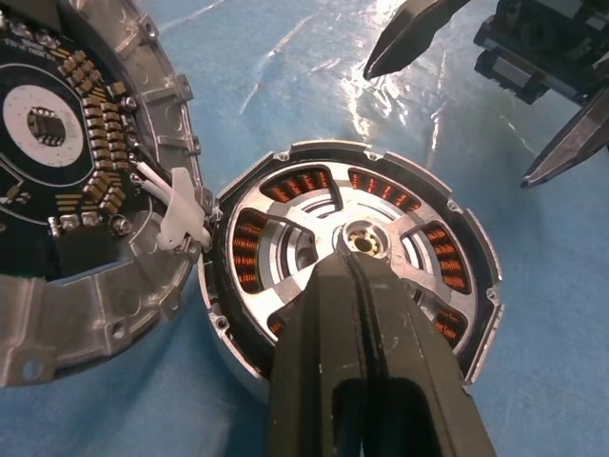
The actual distance between the surface at column 189, row 196 and the surface at column 585, row 409 is close to 0.169 meters.
The actual distance between the surface at column 343, row 215 and the surface at column 285, row 269 is close to 0.026 meters.
The actual distance between the surface at column 356, row 92 and the surface at column 447, row 97 is close to 0.069 meters.
The nearer to the camera, of the surface at column 447, row 97 and the surface at column 189, row 196, is the surface at column 189, row 196.
Of the pair the surface at column 343, row 215 and the surface at column 585, row 409, the one farther out is the surface at column 585, row 409.
Between the surface at column 356, row 92 and the surface at column 243, row 147, the greater distance from the camera belongs to the surface at column 356, row 92.
Relative to the camera, the surface at column 285, row 269 sits at a depth of 0.114 meters.
